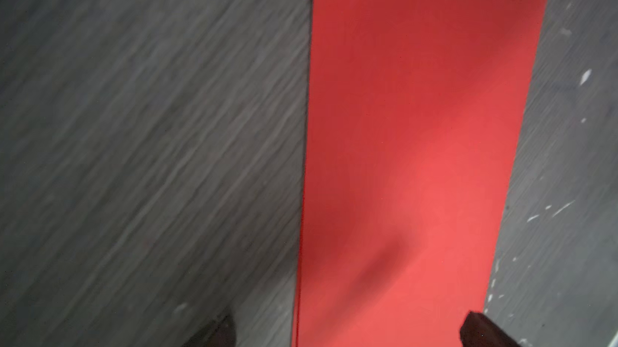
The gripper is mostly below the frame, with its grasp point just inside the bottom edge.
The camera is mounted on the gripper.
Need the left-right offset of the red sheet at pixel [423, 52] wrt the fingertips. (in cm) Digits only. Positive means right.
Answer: 3.3
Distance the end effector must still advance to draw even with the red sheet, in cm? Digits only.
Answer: 5.3
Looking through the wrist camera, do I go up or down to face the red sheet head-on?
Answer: up
